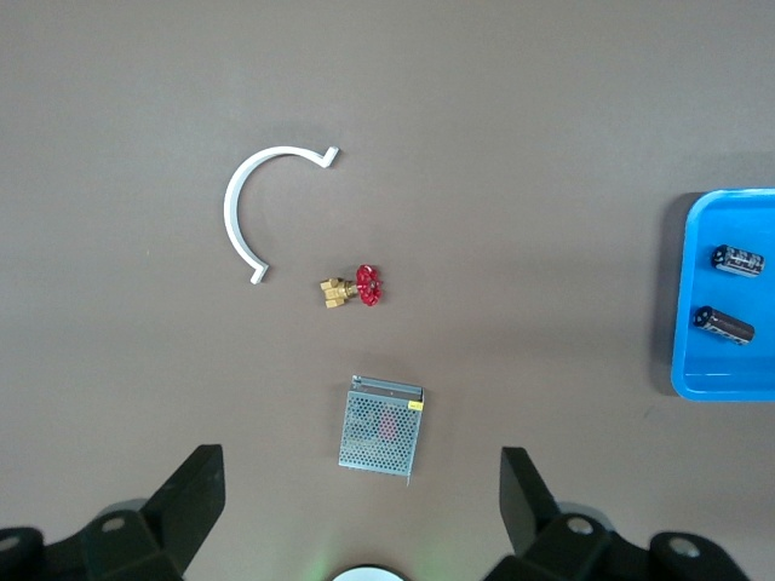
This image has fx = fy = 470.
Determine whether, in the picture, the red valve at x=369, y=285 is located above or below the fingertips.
above
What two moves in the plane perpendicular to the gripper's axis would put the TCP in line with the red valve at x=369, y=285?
0.017m to the left / 0.039m up
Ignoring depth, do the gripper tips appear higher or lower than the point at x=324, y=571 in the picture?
higher
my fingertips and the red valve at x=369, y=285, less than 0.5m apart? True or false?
true
